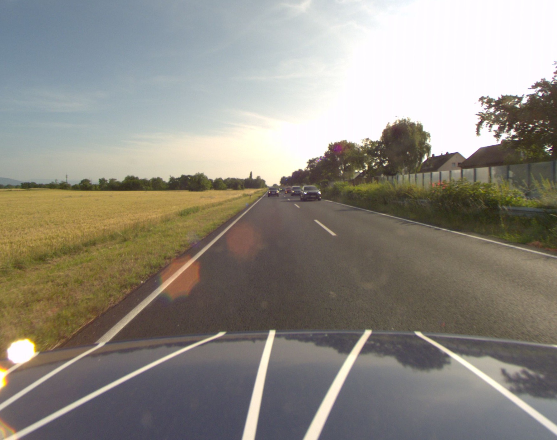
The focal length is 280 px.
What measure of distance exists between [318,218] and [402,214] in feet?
13.5

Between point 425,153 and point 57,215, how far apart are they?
177 feet

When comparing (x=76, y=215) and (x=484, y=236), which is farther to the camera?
(x=76, y=215)

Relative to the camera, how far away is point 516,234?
8.33m

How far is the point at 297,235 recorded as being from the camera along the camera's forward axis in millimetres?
9676

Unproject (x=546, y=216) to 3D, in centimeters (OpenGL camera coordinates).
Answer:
(752, 14, -814)

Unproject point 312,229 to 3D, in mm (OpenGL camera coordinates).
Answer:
(1306, -307, -11054)

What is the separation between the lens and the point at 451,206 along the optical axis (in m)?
11.9

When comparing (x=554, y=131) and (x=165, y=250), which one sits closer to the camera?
(x=165, y=250)

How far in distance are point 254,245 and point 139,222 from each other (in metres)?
9.69

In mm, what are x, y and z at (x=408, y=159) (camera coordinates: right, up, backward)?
(24217, 11481, -52563)

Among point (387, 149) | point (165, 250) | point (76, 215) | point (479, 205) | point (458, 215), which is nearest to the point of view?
point (165, 250)

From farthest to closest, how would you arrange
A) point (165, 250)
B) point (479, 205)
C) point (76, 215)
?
point (76, 215), point (479, 205), point (165, 250)

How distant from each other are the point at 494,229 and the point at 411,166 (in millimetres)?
45973

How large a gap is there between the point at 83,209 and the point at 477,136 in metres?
38.8

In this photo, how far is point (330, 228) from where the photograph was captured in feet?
35.6

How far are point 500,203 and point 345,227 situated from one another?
5210 millimetres

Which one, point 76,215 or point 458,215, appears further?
point 76,215

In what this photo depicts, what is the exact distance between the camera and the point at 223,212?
62.2ft

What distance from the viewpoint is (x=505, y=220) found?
9.61 metres

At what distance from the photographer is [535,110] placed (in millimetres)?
24793

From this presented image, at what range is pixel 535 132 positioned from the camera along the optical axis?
26.7 meters

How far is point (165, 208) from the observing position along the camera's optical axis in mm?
24859
